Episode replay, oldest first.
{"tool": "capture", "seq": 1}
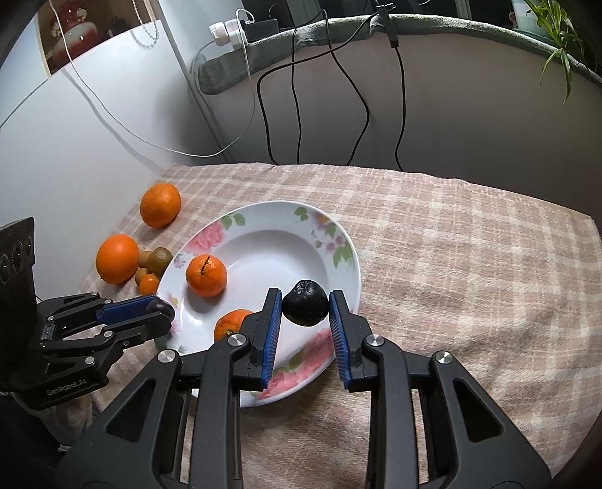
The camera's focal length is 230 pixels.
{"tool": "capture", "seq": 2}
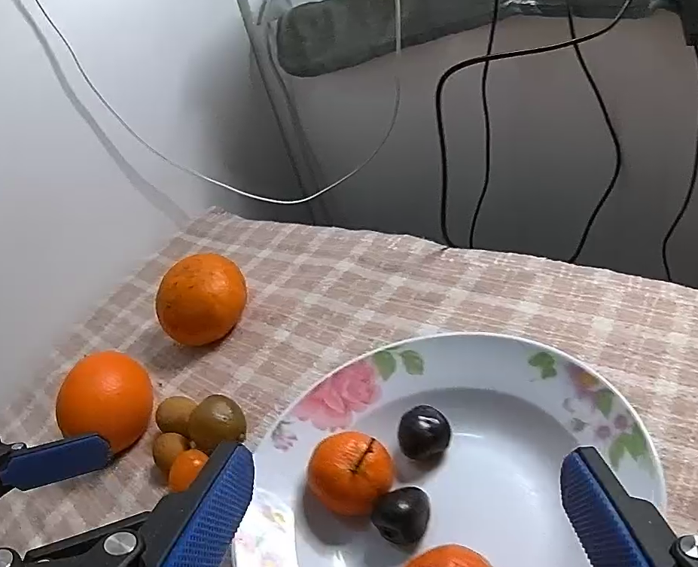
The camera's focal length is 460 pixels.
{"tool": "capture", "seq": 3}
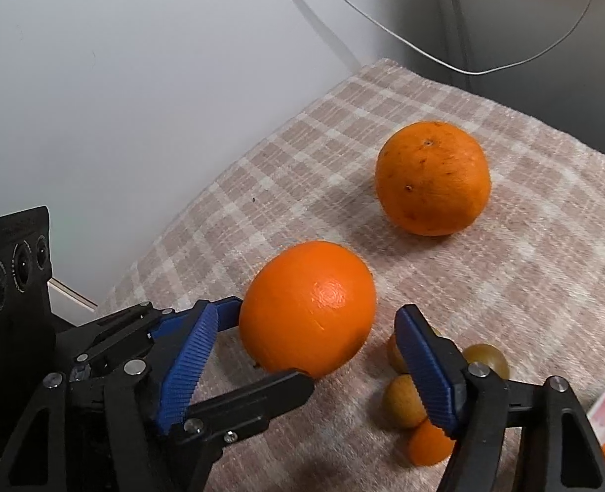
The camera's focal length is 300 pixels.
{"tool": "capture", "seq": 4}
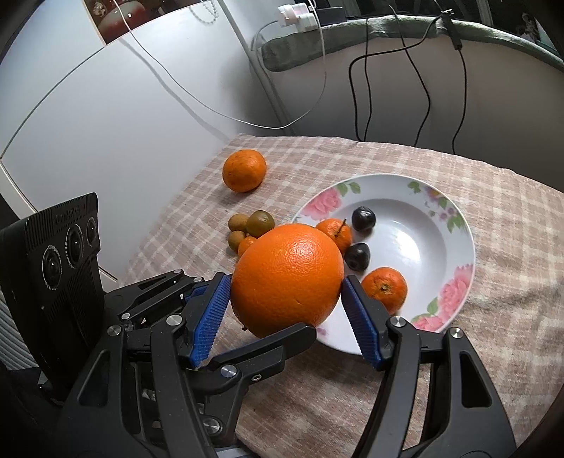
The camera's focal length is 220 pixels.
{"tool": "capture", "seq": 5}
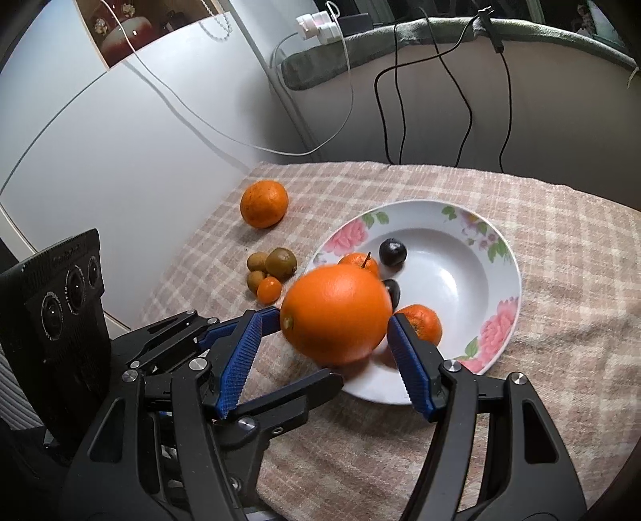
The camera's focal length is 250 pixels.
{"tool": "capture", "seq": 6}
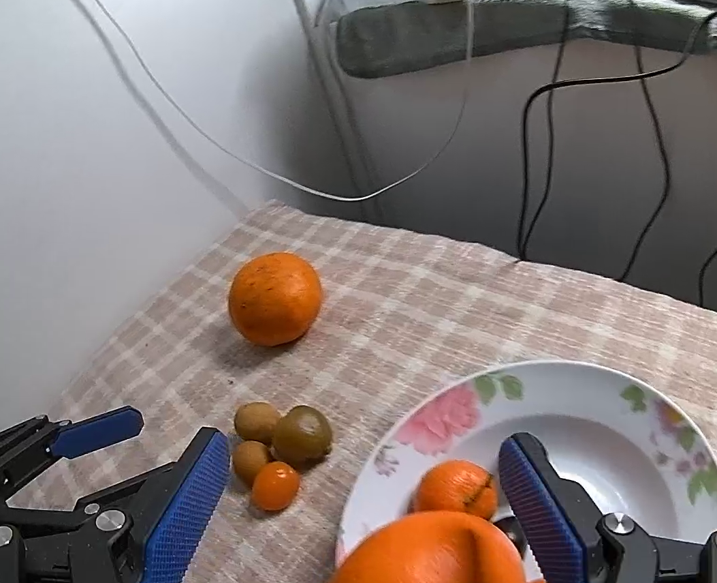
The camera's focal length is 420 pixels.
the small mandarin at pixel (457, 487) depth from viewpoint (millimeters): 158
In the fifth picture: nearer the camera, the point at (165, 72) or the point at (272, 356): point at (272, 356)
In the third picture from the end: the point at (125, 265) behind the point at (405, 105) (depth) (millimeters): 58
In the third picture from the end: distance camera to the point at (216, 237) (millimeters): 300
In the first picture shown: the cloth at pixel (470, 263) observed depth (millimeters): 155
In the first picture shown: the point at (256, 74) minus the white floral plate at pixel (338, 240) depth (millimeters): 192
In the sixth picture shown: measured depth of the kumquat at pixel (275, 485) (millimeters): 203
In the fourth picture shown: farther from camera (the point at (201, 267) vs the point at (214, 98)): point at (214, 98)
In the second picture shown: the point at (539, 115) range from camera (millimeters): 374
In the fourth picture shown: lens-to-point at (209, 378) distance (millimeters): 61
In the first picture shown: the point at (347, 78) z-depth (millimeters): 303
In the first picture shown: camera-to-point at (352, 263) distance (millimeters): 151
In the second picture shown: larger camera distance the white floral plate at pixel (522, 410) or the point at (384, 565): white floral plate at pixel (522, 410)
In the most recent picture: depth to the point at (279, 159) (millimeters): 514
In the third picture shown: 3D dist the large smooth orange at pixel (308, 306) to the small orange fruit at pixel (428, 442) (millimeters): 85
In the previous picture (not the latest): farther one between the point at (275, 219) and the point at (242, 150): point at (242, 150)
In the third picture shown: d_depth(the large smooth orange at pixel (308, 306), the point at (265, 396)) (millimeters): 27
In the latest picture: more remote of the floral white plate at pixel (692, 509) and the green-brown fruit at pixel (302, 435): green-brown fruit
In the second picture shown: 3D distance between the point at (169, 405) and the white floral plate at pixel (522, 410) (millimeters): 206
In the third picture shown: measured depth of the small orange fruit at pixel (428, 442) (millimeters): 105
